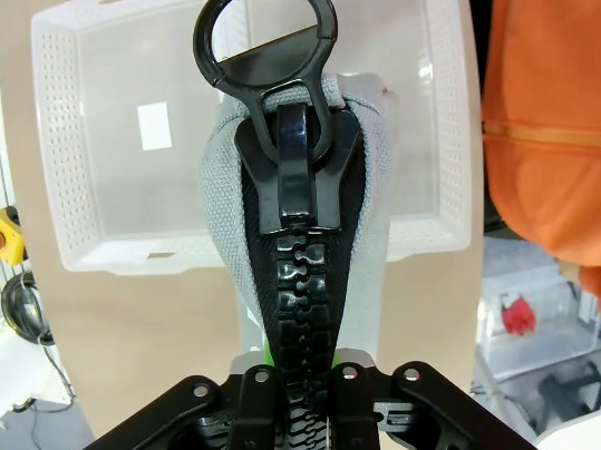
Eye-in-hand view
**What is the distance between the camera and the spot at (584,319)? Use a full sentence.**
The camera is separated from the spot at (584,319) by 134.3 centimetres.

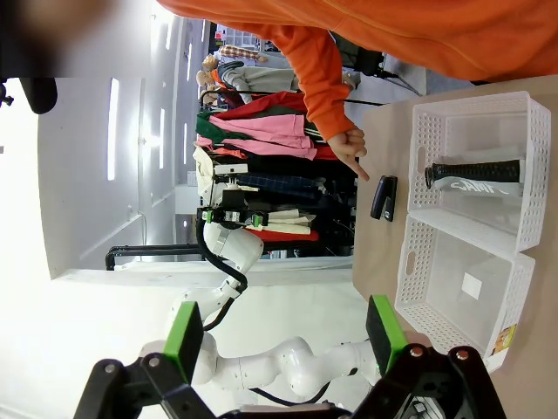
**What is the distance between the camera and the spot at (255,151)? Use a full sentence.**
The camera is separated from the spot at (255,151) by 185.3 centimetres.

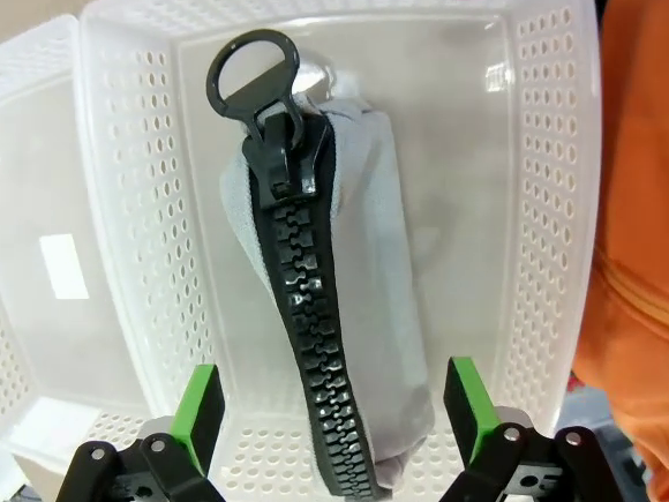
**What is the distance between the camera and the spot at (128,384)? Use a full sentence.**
The camera is separated from the spot at (128,384) by 29.2 centimetres.

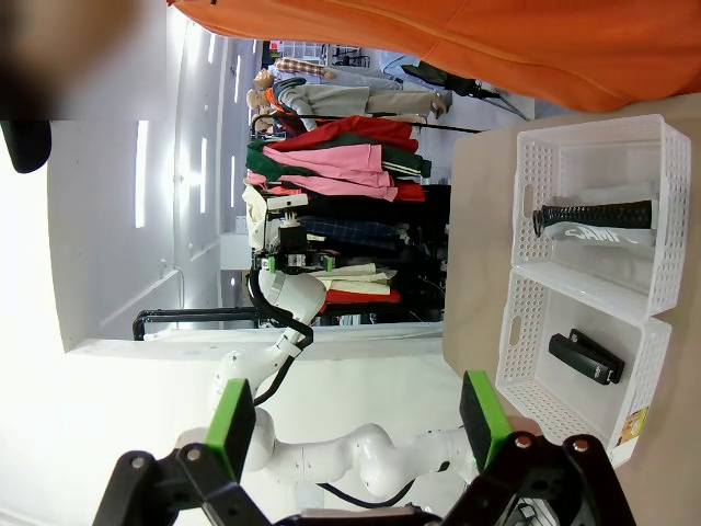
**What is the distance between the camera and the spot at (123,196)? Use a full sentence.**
The camera is separated from the spot at (123,196) by 270.8 centimetres.

